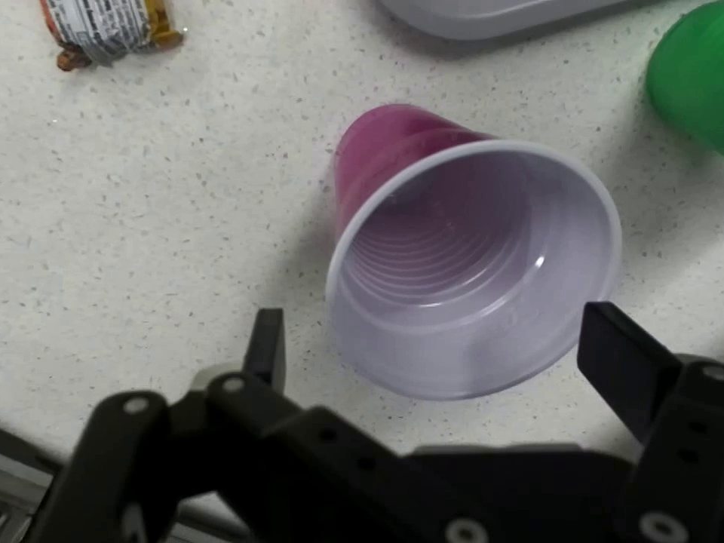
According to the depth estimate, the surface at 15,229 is 25.4cm from the camera.
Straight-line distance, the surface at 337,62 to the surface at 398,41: 2.9cm.
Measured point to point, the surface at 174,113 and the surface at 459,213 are 13.6cm apart.
